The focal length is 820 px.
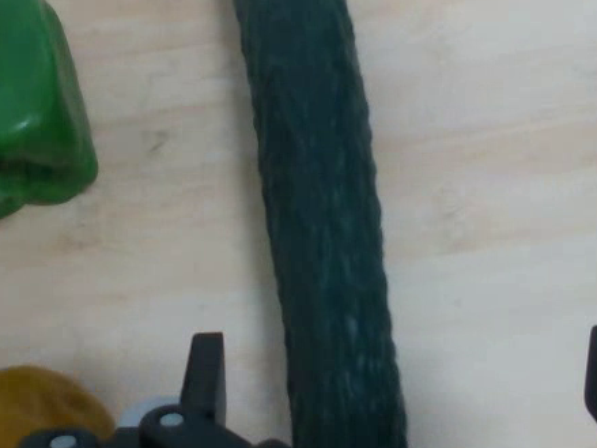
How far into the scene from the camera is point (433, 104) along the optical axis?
0.301m

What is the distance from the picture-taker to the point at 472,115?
0.299 m

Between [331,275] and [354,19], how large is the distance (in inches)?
4.32

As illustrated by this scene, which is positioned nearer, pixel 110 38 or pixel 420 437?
pixel 420 437

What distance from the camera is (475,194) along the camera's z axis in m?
0.289

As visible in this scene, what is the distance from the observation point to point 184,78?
1.000 feet

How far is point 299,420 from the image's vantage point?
0.806 ft

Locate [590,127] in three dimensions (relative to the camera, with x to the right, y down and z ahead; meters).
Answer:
(0.102, -0.034, 0.297)

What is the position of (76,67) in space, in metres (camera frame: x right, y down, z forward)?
(-0.082, -0.058, 0.306)

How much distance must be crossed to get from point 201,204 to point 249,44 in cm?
5.7

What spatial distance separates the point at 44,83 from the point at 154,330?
0.284 ft

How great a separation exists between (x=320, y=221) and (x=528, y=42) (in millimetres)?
112

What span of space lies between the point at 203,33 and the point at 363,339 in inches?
5.32

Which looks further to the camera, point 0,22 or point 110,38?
point 110,38

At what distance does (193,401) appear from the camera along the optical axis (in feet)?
0.476

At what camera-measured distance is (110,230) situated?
285mm

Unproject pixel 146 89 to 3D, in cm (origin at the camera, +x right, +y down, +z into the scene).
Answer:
(-5.6, -4.9, 30.3)

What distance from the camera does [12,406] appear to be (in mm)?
222

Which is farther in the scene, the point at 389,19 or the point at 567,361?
the point at 389,19

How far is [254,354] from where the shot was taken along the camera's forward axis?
271 millimetres

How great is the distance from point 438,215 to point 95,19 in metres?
0.147
